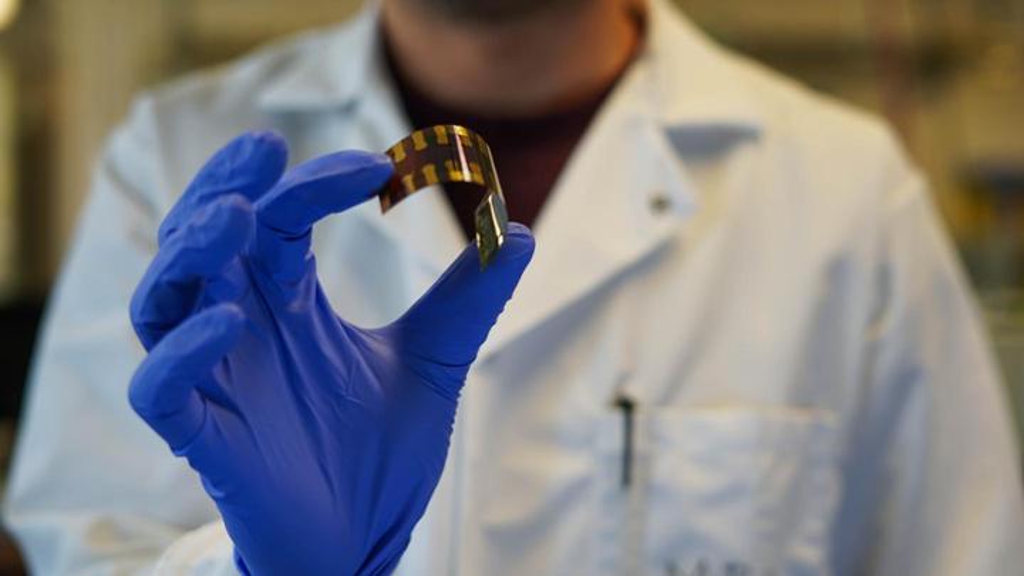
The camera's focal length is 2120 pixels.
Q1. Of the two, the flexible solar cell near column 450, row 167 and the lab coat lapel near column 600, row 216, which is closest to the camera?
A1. The flexible solar cell.

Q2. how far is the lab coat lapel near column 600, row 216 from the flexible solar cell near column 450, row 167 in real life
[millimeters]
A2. 310 mm.

